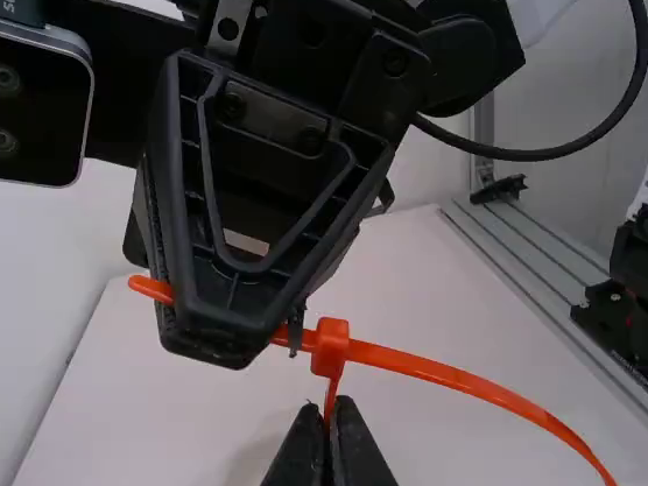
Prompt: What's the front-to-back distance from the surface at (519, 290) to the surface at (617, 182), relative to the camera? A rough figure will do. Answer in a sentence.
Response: The surface at (617, 182) is farther by 439 mm.

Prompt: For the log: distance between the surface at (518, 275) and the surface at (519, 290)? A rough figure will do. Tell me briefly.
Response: About 24 mm, straight-line.

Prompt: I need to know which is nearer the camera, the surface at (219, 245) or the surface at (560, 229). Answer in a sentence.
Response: It's the surface at (219, 245).

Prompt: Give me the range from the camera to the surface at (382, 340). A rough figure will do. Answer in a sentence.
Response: It's about 616 mm away.

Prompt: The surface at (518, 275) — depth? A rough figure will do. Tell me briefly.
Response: Approximately 656 mm.

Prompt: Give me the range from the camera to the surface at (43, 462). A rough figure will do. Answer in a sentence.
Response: It's roughly 530 mm from the lens.

